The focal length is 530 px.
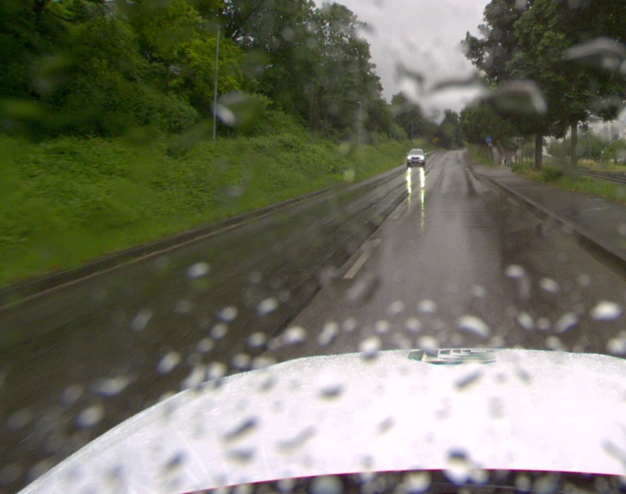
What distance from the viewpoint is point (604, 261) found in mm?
6810

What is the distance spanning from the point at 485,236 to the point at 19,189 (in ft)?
26.3

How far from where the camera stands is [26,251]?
816 centimetres

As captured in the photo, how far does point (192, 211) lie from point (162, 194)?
732 millimetres

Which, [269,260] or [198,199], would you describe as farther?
[198,199]

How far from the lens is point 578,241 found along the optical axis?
8429mm

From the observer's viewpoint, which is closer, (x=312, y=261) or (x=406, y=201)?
(x=312, y=261)

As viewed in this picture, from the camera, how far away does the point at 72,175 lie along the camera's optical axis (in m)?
12.1

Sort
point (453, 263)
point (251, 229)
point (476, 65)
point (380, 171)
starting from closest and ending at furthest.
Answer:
point (453, 263)
point (251, 229)
point (476, 65)
point (380, 171)

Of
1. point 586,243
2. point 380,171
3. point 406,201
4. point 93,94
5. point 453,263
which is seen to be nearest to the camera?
point 453,263

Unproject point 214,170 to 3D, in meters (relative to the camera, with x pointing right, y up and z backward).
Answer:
(-2.68, 2.25, -16.25)

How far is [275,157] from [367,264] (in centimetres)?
1609

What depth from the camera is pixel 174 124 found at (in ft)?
84.6

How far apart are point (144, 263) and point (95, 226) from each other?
1641 millimetres

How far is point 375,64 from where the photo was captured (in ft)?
177

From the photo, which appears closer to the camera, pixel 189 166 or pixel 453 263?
pixel 453 263

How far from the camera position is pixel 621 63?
1120 centimetres

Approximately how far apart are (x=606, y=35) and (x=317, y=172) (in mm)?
16650

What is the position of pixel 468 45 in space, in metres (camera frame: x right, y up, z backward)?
(9.19, 11.78, -29.22)

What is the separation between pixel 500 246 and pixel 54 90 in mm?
16026

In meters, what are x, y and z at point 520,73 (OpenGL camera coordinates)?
(8.34, 6.84, -19.48)

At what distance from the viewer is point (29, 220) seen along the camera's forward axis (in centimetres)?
913

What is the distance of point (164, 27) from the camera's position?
17.1 m
